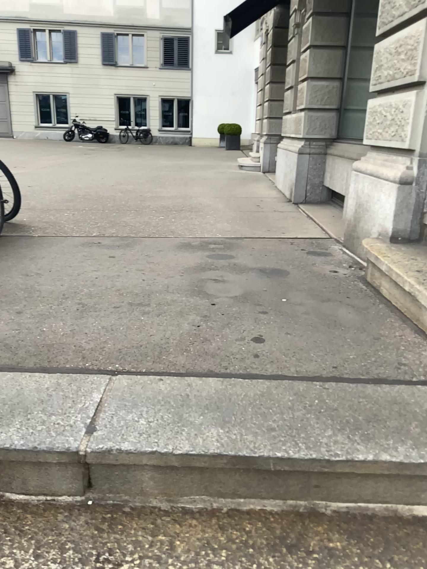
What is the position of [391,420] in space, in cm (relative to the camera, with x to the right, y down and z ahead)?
(46, 37, 121)

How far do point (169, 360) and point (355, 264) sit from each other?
5.47 feet

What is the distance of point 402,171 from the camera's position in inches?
93.8

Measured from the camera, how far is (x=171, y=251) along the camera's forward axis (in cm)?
316

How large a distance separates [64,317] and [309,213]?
355cm

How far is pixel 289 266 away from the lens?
9.06 ft

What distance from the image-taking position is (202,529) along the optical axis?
1080mm

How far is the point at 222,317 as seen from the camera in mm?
1883

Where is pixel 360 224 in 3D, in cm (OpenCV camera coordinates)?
(87, -32, 274)

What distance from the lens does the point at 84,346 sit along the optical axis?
157 cm

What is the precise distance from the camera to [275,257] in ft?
9.82

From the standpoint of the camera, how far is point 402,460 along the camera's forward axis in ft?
3.49

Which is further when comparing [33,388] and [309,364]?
[309,364]

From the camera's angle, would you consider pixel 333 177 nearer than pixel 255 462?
No

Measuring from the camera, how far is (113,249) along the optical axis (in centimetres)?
324

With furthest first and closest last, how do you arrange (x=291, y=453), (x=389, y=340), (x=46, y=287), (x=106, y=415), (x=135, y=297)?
(x=46, y=287) → (x=135, y=297) → (x=389, y=340) → (x=106, y=415) → (x=291, y=453)

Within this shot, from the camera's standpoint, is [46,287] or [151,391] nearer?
[151,391]

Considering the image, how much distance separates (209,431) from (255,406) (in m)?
0.16

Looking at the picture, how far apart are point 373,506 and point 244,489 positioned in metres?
0.32

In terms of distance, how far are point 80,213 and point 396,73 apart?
10.9ft

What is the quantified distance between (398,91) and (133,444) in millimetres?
2265

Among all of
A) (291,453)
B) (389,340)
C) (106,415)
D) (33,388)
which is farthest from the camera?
(389,340)

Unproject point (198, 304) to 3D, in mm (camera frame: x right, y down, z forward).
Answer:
(-64, 115, 2041)
